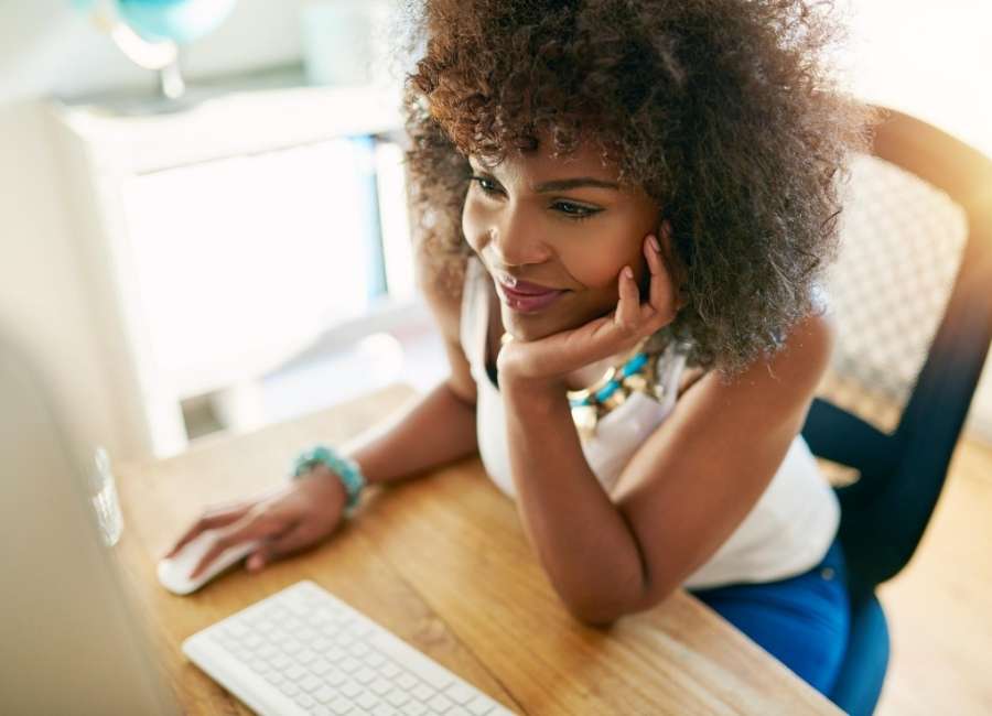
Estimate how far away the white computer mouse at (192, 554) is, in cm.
95.2
